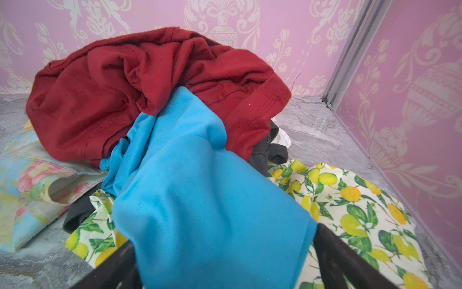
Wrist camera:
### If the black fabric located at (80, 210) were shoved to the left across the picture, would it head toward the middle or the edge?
The edge.

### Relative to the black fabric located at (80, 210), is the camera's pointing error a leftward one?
No.

